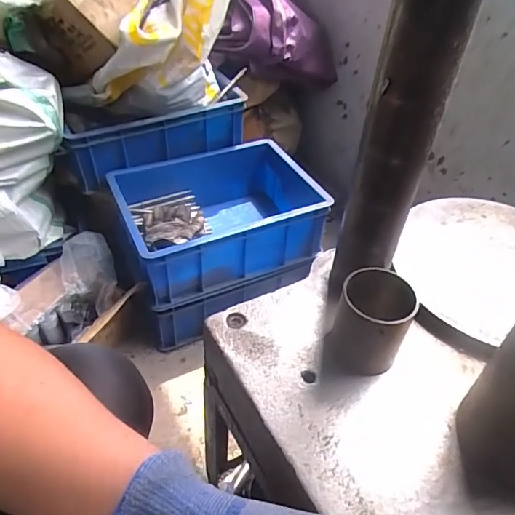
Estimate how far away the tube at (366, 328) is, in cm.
46.5
